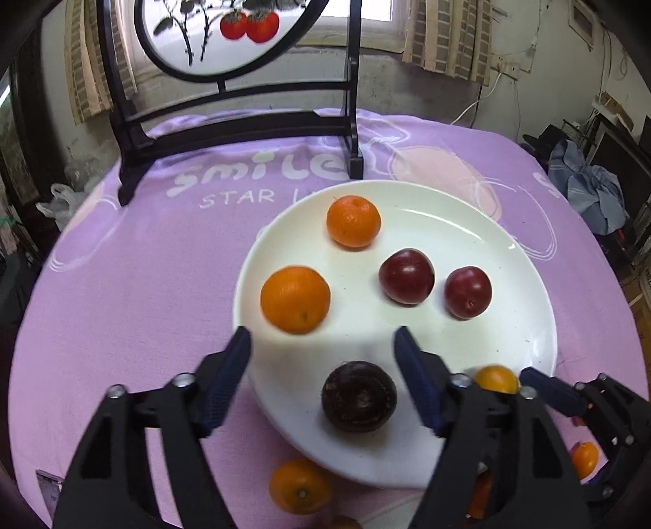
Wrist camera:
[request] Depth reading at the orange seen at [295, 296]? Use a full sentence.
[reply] The picture puts the orange seen at [295, 296] at a depth of 15.5 cm.
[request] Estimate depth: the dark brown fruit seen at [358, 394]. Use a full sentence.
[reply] The camera's distance to the dark brown fruit seen at [358, 394] comes out to 12.4 cm.
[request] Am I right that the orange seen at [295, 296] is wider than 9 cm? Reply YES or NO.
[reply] NO.
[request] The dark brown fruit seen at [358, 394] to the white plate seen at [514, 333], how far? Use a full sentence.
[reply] distance from the dark brown fruit seen at [358, 394] to the white plate seen at [514, 333] is roughly 14.9 cm
